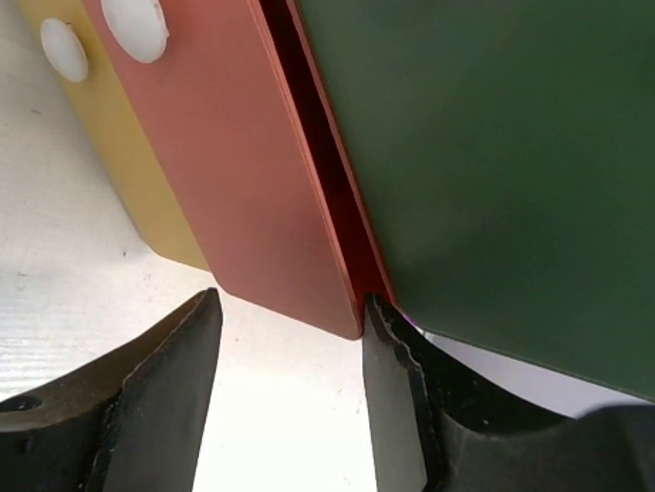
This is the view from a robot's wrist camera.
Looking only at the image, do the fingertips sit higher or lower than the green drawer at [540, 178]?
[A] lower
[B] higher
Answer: A
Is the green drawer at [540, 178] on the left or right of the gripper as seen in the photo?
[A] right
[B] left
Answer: A
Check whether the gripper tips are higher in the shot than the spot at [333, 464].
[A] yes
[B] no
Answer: A
